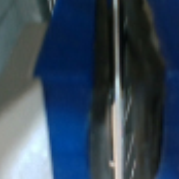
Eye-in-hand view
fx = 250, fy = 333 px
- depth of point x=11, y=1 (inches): 6.1
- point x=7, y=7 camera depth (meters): 0.152
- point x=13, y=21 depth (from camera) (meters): 0.158
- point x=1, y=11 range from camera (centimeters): 14.7
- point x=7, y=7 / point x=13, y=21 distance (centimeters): 0.8
